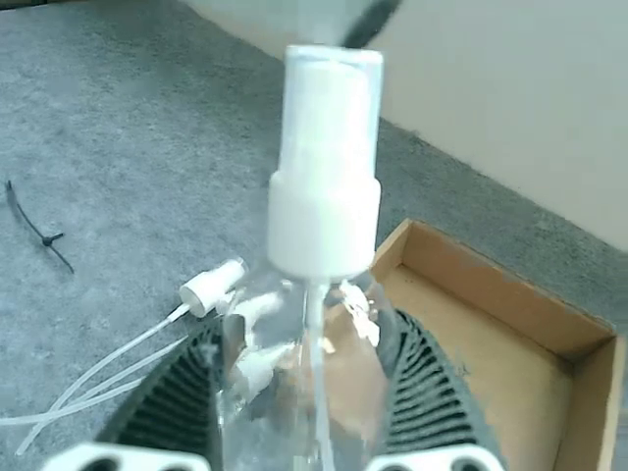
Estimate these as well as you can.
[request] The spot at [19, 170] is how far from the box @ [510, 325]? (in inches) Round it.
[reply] My estimate is 15 in.
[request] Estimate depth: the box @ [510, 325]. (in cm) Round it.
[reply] Depth: 31 cm.
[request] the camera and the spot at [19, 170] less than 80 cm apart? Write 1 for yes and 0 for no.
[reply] 1
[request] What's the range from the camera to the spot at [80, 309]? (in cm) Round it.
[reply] Approximately 26 cm.
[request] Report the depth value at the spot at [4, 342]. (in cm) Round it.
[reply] It's roughly 24 cm from the lens.
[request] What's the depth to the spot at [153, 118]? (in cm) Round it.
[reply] 42 cm, roughly.
